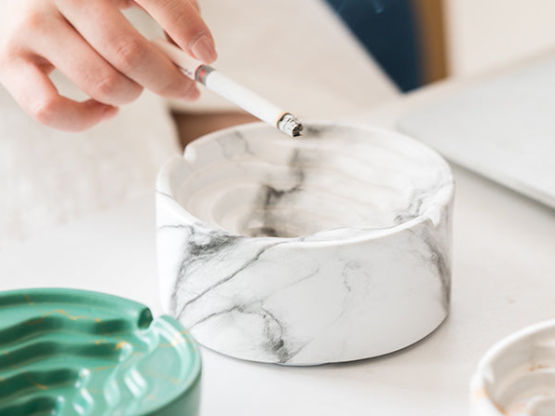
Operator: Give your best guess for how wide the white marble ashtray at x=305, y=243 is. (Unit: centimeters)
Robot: 11.5cm
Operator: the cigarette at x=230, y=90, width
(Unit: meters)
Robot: 0.008m
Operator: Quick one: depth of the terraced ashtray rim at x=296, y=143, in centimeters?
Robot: 64.7cm
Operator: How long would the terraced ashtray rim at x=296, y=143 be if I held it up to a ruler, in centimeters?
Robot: 12.3cm
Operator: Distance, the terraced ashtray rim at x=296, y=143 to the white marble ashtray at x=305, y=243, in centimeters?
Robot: 10.8cm
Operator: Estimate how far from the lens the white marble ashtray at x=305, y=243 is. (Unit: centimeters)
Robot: 54.6cm
